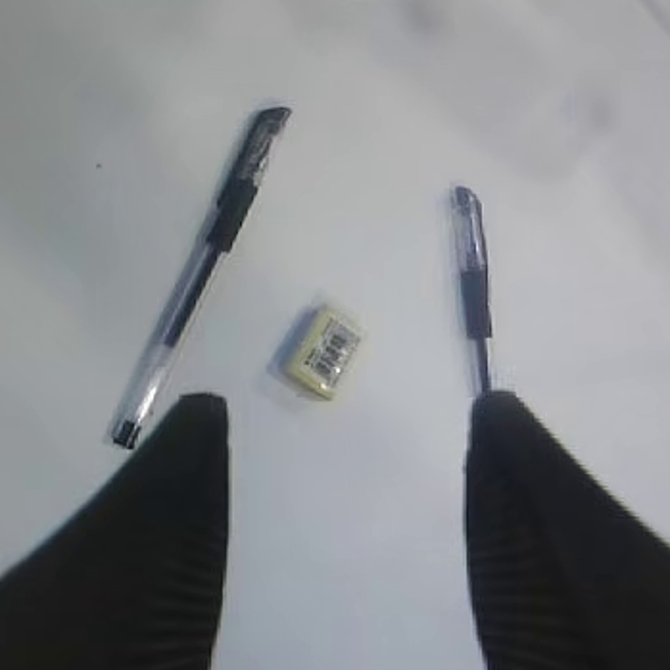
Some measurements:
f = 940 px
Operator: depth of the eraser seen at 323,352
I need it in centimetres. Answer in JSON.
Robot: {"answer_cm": 37.1}
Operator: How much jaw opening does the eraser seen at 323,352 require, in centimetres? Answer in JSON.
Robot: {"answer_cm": 2.5}
